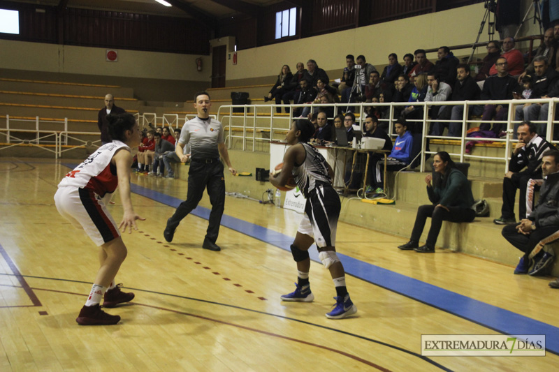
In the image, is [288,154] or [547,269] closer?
[288,154]

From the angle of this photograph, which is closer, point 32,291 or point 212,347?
point 212,347

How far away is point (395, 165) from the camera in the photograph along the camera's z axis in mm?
9367

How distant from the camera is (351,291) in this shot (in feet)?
17.5

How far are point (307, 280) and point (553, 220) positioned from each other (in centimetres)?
288

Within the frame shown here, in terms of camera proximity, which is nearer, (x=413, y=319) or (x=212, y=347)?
(x=212, y=347)

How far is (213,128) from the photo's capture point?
6.95 meters

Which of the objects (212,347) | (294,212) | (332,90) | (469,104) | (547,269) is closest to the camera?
(212,347)

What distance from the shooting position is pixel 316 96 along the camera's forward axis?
13406mm

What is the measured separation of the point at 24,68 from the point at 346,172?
19863 mm

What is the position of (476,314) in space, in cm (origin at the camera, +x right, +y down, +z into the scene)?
(163, 106, 468)

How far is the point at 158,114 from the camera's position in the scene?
2438cm

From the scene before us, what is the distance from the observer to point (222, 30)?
2650cm

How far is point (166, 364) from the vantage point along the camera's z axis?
3.40 m

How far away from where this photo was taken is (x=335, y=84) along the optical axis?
1503 cm

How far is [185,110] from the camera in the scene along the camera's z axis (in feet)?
79.6

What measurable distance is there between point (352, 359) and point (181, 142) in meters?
4.09

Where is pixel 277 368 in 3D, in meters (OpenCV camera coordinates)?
(-0.01, 1.10, 3.41)

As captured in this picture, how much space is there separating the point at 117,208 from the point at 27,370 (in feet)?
22.5

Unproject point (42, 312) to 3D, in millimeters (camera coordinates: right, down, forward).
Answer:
(-1789, 954, 4273)

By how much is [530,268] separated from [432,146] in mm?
4114

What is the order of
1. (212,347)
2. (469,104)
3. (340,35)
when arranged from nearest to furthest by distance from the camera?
(212,347), (469,104), (340,35)

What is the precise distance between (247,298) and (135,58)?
77.2 ft
